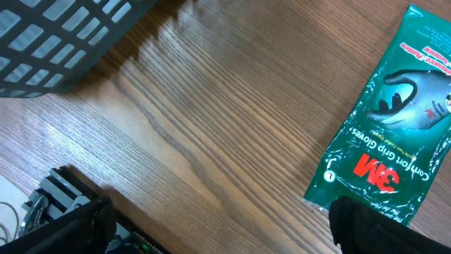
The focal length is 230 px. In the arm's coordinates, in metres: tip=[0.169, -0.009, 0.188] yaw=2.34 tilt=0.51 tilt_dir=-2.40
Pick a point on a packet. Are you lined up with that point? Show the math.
Packet: at (387, 149)
Going straight down, the gripper lands at: (222, 161)
Error right in the image ~ 0.209 m
Error up in the image ~ 0.019 m
Image right, in the arm's axes = (cos(yaw), sin(yaw)) = (cos(2.34), sin(2.34)) = (-0.696, 0.718)
Image up, in the arm's axes = (-sin(yaw), cos(yaw)) = (-0.718, -0.696)
Move = error right * image right + error up * image up = 0.209 * (-0.696, 0.718) + 0.019 * (-0.718, -0.696) = (-0.159, 0.137) m
New position = tip + move = (0.169, -0.009) + (-0.159, 0.137) = (0.010, 0.128) m
Distance to move = sqrt((-0.159)**2 + 0.137**2) = 0.210 m
Lined up (within 0.02 m)? 0.210 >= 0.02, so no
